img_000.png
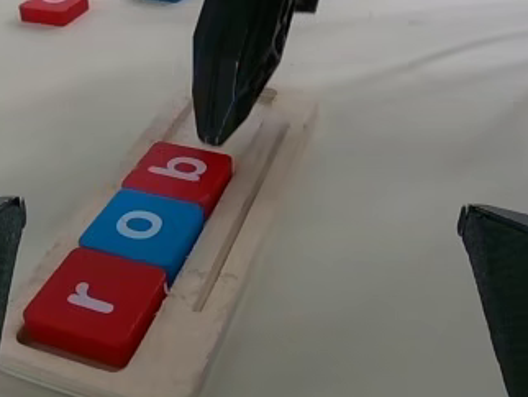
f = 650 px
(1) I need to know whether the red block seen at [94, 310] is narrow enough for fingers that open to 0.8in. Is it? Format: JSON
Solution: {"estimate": false}
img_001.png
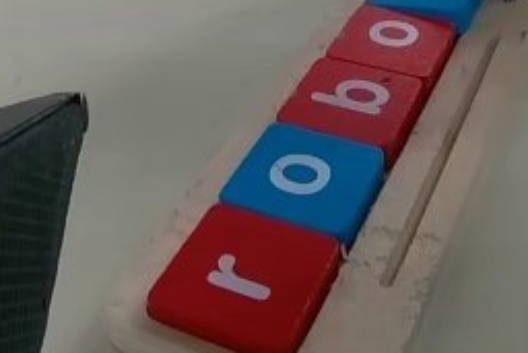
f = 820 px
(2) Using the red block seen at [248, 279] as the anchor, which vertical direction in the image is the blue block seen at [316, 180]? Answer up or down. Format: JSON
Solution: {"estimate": "up"}
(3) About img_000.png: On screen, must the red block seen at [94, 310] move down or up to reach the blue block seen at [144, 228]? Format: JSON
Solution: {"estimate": "up"}
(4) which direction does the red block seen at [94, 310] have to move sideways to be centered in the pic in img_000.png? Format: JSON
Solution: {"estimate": "right"}
